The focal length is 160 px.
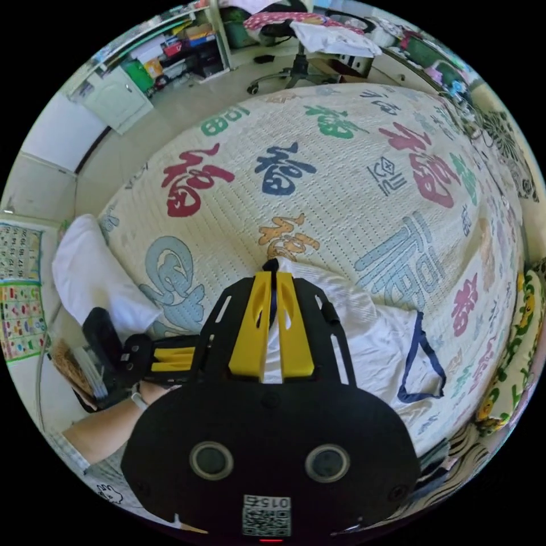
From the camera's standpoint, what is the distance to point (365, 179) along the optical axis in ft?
0.612

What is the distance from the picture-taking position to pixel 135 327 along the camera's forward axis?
0.589 ft

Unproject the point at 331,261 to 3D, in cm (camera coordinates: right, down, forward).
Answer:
(7.2, -2.0, 19.1)

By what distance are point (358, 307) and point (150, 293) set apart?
301mm

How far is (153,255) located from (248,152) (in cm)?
20.9

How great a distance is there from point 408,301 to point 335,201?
182 millimetres

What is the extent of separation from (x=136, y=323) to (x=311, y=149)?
36.4 centimetres

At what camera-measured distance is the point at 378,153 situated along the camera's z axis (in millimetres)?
185

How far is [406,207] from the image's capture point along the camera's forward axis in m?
0.185

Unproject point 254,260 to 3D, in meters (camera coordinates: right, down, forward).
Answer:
(-0.024, -0.020, 0.195)

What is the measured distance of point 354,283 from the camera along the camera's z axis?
190mm

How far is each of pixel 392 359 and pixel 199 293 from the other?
0.993 ft

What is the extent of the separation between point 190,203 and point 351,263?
23.6 centimetres

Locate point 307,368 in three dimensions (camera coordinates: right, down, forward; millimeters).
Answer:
(14, 37, 58)

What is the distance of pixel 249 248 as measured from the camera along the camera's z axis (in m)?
0.195

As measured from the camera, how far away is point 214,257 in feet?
0.646

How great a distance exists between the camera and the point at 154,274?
201 millimetres

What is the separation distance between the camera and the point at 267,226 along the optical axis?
0.193 m
